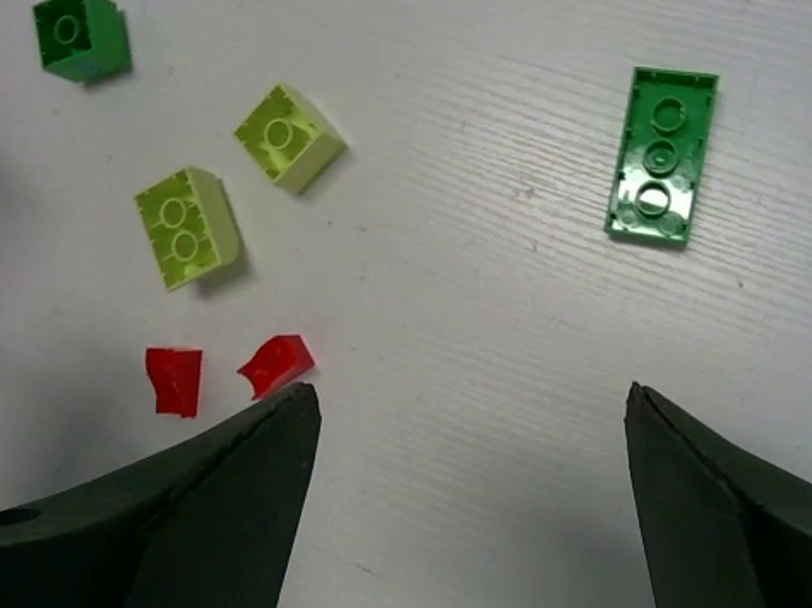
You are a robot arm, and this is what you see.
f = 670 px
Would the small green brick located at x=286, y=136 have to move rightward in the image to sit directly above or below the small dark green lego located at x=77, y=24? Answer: no
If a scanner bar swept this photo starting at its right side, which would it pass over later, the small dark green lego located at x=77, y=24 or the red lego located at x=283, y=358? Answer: the small dark green lego
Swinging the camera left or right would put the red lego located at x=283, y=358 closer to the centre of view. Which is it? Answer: left
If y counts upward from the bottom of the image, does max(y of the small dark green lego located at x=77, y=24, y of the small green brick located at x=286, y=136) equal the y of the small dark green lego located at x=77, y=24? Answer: yes
